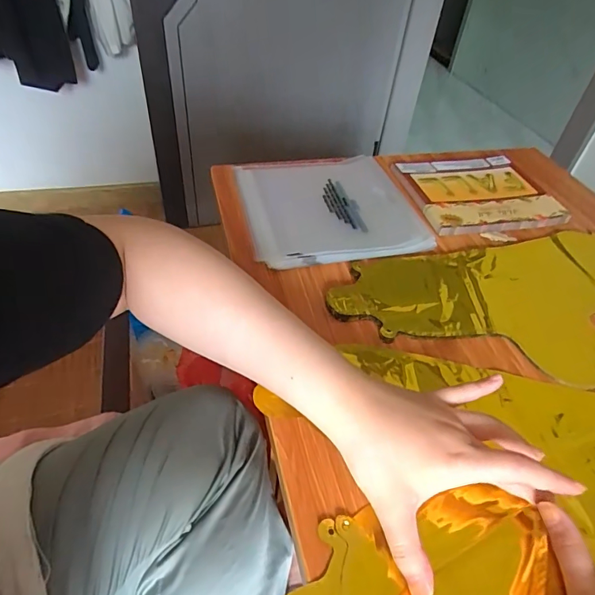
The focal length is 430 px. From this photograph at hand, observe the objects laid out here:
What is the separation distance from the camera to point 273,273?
469 millimetres

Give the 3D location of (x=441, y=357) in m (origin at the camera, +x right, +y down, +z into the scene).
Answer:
(0.137, 0.057, 0.410)

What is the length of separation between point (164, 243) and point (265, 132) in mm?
1441

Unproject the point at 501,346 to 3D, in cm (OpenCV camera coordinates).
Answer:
(20.0, 4.8, 42.3)

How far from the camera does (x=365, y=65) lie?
1527 mm

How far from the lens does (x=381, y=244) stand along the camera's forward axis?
503 mm

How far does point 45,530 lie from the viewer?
42.0cm

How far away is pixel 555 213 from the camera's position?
57.5cm

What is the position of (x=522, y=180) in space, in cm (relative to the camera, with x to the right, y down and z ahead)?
(32.8, -17.1, 62.8)

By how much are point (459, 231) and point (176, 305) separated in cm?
36.7

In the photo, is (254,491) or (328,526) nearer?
(328,526)

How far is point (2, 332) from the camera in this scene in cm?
30.1

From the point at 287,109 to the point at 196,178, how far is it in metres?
0.444

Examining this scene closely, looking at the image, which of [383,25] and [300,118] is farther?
[300,118]

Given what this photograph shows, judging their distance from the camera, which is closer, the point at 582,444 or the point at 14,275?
the point at 14,275

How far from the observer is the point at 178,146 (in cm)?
166.6

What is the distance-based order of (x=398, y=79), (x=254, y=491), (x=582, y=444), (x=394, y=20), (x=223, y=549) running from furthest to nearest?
(x=398, y=79) → (x=394, y=20) → (x=254, y=491) → (x=223, y=549) → (x=582, y=444)

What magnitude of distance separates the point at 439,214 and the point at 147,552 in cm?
50.5

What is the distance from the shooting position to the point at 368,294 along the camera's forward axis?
1.461ft

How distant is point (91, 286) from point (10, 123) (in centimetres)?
154.7

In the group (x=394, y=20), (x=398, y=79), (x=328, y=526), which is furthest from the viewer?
(x=398, y=79)

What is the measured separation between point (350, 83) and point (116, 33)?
804 mm

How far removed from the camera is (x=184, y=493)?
17.71 inches
